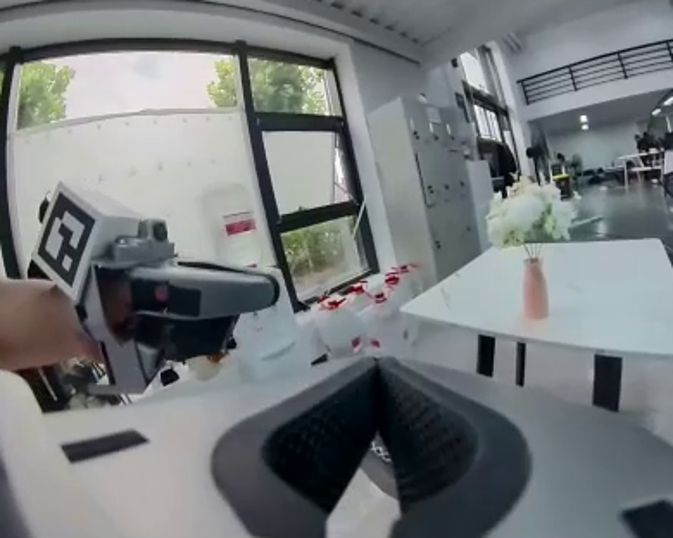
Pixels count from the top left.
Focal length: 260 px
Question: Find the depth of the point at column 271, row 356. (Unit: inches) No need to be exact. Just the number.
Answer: 54

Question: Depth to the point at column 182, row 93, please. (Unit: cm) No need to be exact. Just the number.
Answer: 151

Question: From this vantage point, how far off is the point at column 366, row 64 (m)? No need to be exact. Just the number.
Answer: 2.01

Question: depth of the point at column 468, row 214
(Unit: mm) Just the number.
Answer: 2273

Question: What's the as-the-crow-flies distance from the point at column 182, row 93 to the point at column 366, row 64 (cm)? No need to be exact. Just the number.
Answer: 166

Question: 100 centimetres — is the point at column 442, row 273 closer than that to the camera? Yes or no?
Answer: no

